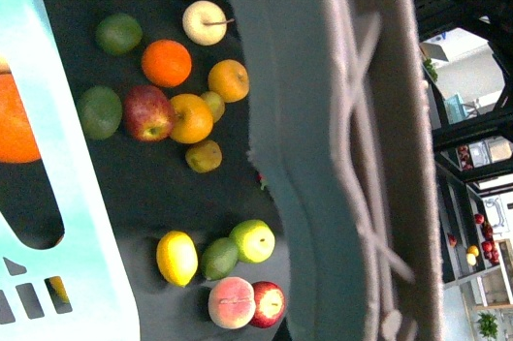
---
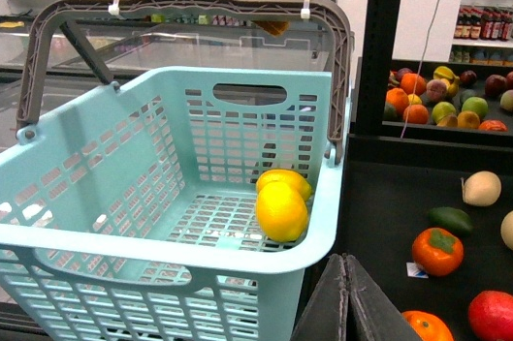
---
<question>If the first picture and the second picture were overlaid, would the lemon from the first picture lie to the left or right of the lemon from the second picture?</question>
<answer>Left.</answer>
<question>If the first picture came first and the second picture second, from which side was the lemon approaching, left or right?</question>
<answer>Left.</answer>
